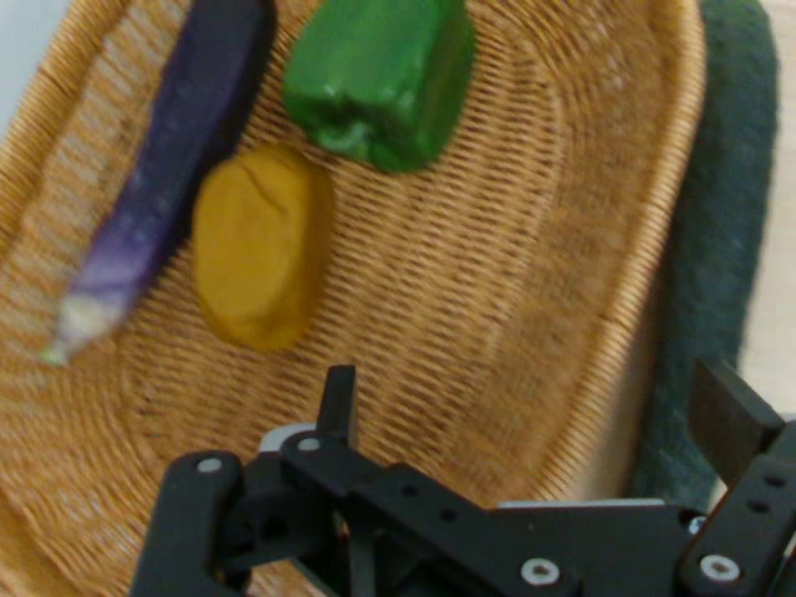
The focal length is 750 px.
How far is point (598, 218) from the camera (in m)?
0.31
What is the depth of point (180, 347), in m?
0.35
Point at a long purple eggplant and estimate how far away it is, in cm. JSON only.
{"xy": [174, 149], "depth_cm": 33.2}
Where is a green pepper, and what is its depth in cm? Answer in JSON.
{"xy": [379, 76], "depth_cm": 29.5}
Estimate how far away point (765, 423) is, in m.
0.14
